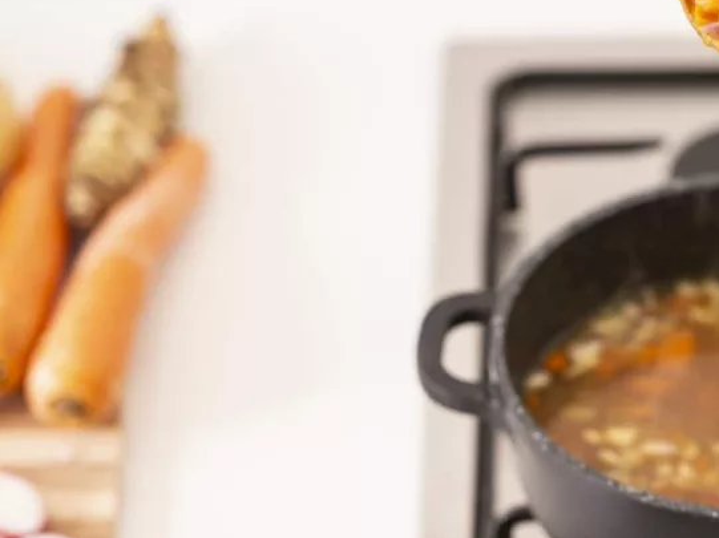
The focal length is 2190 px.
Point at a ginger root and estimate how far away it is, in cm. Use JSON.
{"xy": [124, 126], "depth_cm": 111.0}
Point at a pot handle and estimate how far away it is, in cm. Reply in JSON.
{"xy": [435, 347], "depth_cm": 92.0}
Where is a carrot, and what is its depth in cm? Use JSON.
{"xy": [110, 294], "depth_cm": 104.5}
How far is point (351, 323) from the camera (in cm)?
106.9
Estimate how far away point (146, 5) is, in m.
1.240
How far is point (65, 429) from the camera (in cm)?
102.2
